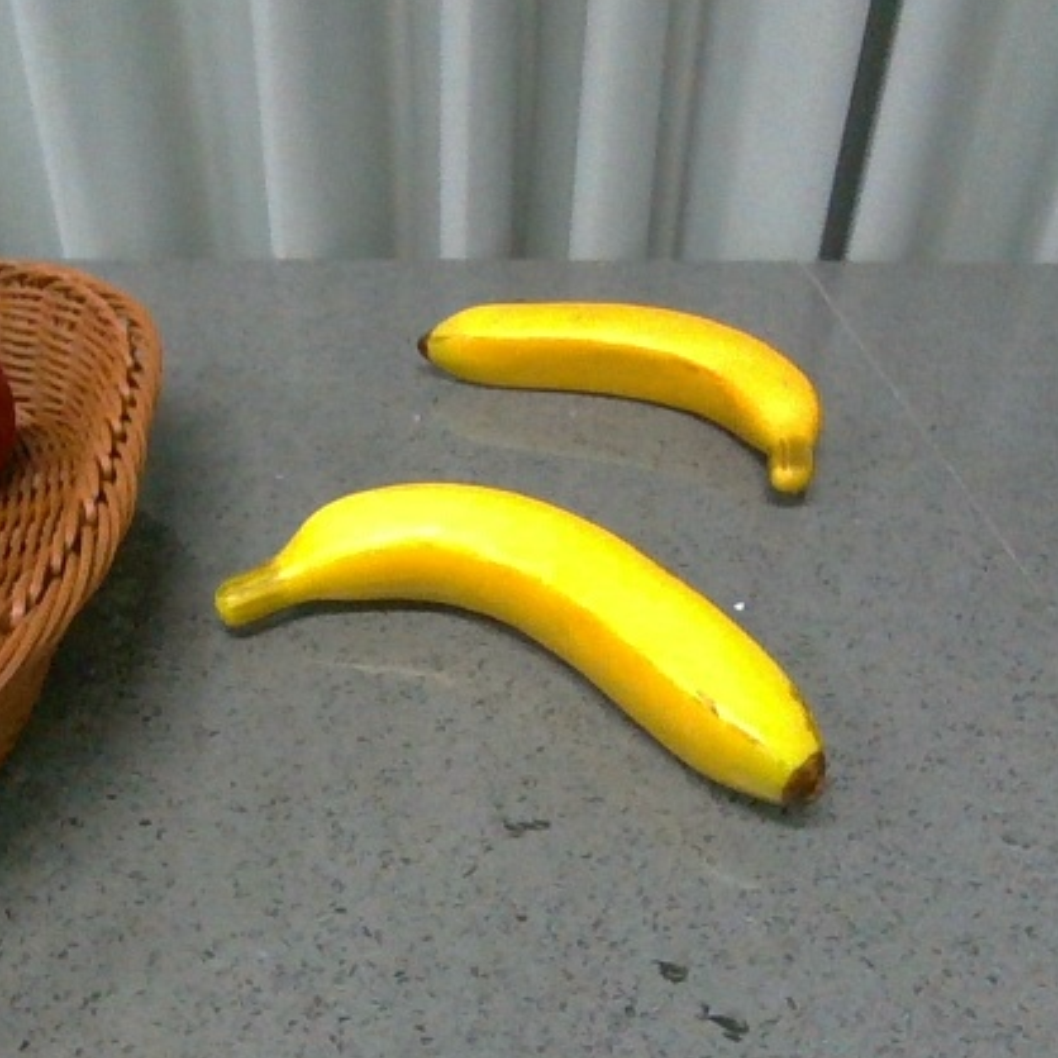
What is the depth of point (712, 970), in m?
0.237
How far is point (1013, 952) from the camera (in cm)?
24.1
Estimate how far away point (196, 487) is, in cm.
41.7
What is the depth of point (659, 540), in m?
0.383
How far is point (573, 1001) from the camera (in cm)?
23.2
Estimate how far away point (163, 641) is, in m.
0.335
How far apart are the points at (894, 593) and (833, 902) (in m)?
0.141
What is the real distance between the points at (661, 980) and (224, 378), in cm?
35.4
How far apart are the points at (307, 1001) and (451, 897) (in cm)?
4.4
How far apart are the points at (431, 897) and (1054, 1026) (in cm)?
14.8
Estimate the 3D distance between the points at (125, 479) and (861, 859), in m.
0.234
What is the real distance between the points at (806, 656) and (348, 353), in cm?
29.0
